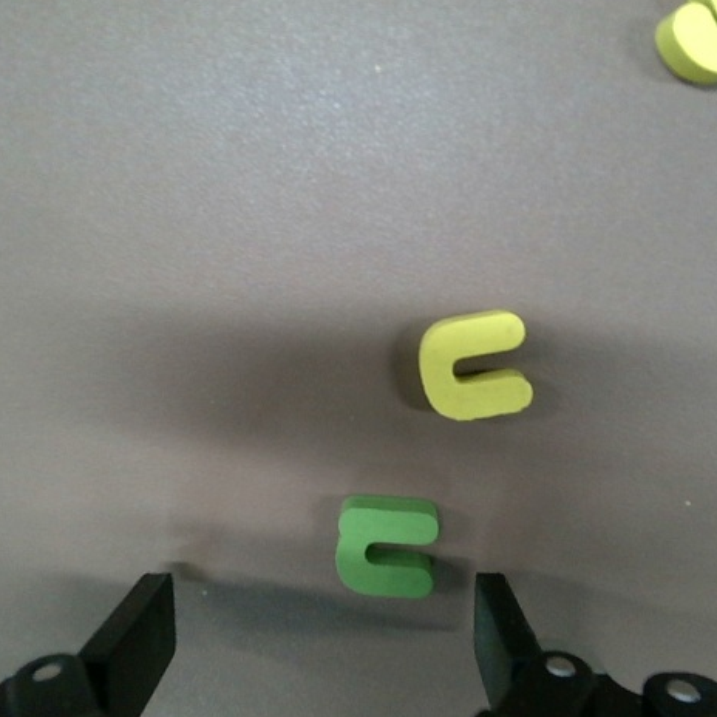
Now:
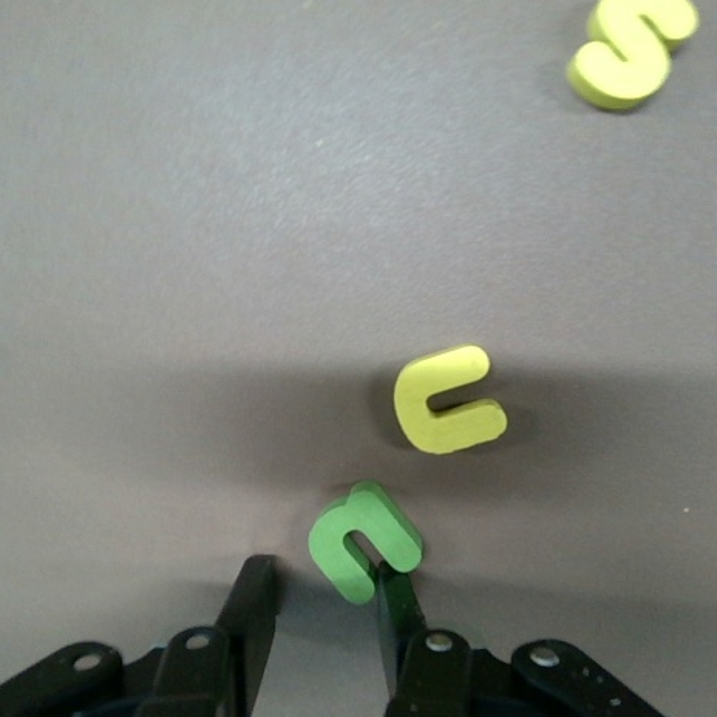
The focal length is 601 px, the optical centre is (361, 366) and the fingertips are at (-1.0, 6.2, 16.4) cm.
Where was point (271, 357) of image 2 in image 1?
[292, 296]
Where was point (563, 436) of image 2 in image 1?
[586, 415]
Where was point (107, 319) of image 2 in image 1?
[116, 229]
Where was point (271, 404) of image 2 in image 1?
[284, 348]
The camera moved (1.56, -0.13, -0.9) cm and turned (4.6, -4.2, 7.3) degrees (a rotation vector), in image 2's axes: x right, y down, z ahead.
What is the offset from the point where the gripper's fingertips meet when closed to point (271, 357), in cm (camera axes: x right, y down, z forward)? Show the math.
Same point in image 1: (292, 296)
Lens distortion: small
Without the rotation = (292, 296) rotated by (-4.6, 4.2, -7.3) degrees = (331, 351)
Shift in x = 331 - 271 = 60 px
Pixels from centre = 331 - 361 = -30 px
Depth = (focal length × move right - pixels from centre × move ahead) / shift = (601 × 1.56 - (-30) × (-0.9)) / 60 = (937.56 - 27) / 60 = 910.56 / 60 = 15.2 cm
Right of the camera = (x - centre x) × depth / focal length = (271 - 361) × 15.2 / 601 = -2.3 cm
Down from the camera = (y - centre y) × depth / focal length = (357 - 366) × 15.2 / 601 = -0.2 cm
From the fingertips = (right, down, depth) - fingertips = (-2.3, -0.2, 15.2) - (-1.0, 6.2, 16.4) = (-1.3, -6.4, -1.2) cm
Is that point where the fingertips would close? no
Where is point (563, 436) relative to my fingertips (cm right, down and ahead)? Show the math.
Same point in image 1: (586, 415)
Lens distortion: small
Without the rotation = (586, 415) rotated by (-4.6, 4.2, -7.3) degrees = (648, 433)
Shift in x = 648 - 563 = 85 px
Pixels from centre = 648 - 361 = 287 px
Depth = (focal length × move right - pixels from centre × move ahead) / shift = (601 × 1.56 - 287 × (-0.9)) / 85 = (937.56 - (-258.3)) / 85 = 1195.86 / 85 = 14.1 cm
Right of the camera = (x - centre x) × depth / focal length = (563 - 361) × 14.1 / 601 = 4.7 cm
Down from the camera = (y - centre y) × depth / focal length = (436 - 366) × 14.1 / 601 = 1.6 cm
From the fingertips = (right, down, depth) - fingertips = (4.7, 1.6, 14.1) - (-1.0, 6.2, 16.4) = (5.7, -4.6, -2.3) cm
Is that point where the fingertips would close? no
